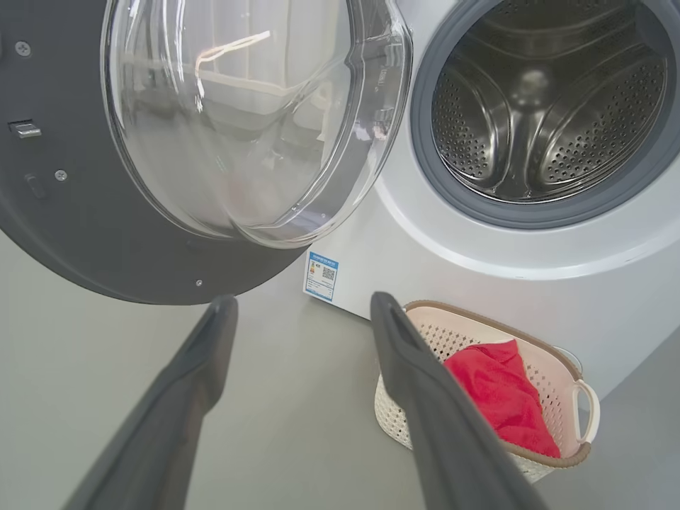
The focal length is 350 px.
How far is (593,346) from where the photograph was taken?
0.593m

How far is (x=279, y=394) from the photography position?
21.65 inches

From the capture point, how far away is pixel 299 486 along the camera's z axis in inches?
17.67

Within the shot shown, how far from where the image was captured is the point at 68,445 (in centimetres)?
40.2

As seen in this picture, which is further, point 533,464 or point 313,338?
point 313,338

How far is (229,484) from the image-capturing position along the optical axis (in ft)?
1.398

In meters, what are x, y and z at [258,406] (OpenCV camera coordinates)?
(-0.130, 0.242, 0.524)

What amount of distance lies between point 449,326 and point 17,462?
27.20 inches

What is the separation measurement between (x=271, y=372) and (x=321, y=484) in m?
0.190

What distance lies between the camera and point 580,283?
1.865 ft

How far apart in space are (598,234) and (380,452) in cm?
46.2

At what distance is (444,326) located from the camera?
65.3 cm

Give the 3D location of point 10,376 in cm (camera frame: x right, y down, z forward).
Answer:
(-49.8, 18.4, 44.6)

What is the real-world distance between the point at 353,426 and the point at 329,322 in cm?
21.8

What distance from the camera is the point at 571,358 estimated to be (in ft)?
2.043

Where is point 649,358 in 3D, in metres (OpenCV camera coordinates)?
(0.481, 0.161, 0.554)

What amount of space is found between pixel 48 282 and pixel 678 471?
48.37 inches

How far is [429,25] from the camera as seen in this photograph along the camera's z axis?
0.494 metres

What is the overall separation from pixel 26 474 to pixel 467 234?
2.435ft

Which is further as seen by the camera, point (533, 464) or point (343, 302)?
point (343, 302)
